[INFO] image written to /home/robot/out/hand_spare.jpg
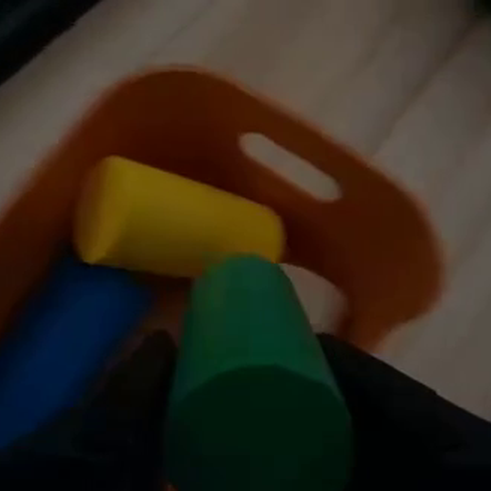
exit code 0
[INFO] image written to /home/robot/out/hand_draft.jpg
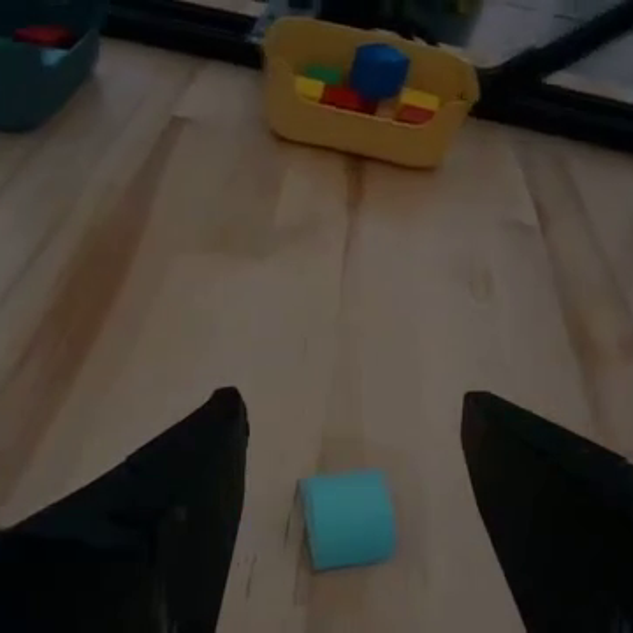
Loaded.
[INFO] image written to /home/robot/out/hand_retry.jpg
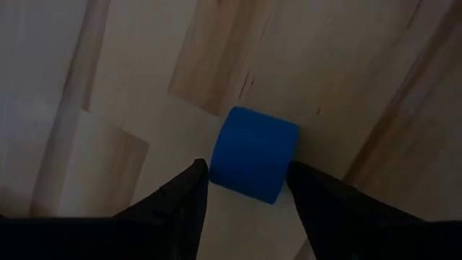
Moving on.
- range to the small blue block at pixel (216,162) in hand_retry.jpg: 9 cm
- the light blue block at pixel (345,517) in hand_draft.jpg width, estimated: 3 cm
